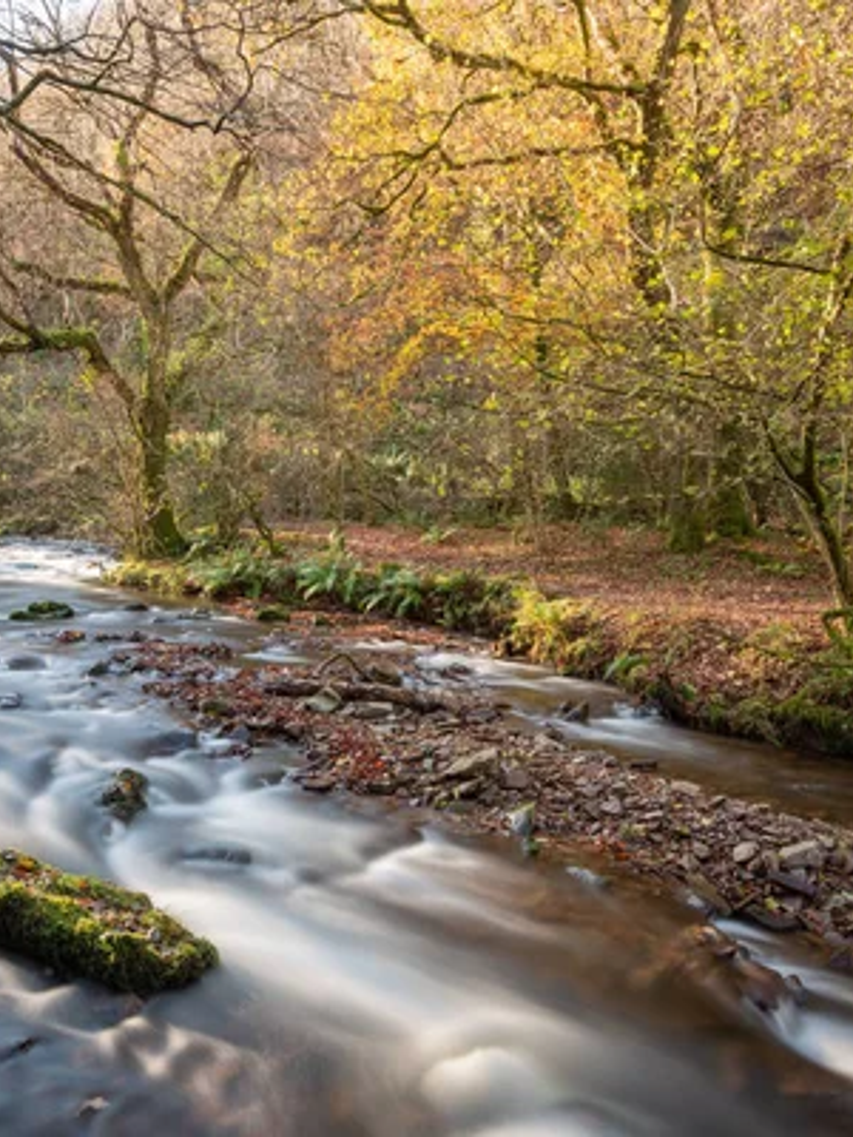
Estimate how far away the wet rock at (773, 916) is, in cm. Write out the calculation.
Endpoints: (737, 913), (802, 923)
Real size ≈ 33.0 cm
Apparent size = √((802 − 737)² + (923 − 913)²) = 66 px
Focal length ≈ 910 px
Distance from the camera = focal length × real size ÷ apparent size = 910 × 33.0 ÷ 66 = 455.0 cm
